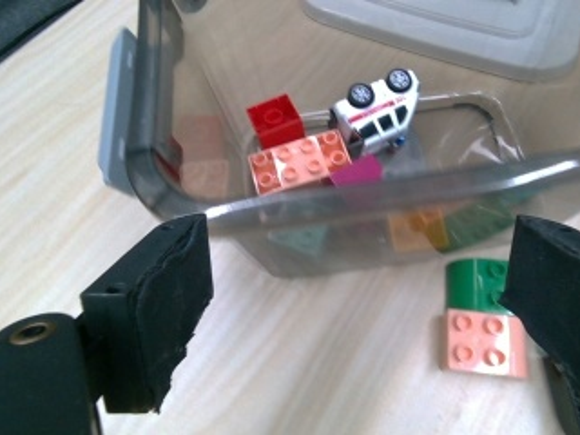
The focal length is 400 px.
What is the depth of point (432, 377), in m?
0.223
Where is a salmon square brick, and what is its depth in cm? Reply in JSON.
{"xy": [483, 343], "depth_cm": 21.1}
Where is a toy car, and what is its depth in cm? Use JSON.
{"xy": [377, 107], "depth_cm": 25.2}
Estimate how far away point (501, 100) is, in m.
0.303
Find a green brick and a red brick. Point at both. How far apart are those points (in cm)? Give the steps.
Green brick: at (475, 276), depth ~ 22.7 cm
Red brick: at (276, 118), depth ~ 27.7 cm
Difference in the image plane ~ 15.9 cm
Depth difference = 27.7 - 22.7 = 5.0 cm
Straight-line distance = sqrt(difference in the image plane**2 + depth difference**2) = sqrt(15.9**2 + 5.0**2) = 16.7 cm
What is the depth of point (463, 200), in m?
0.131
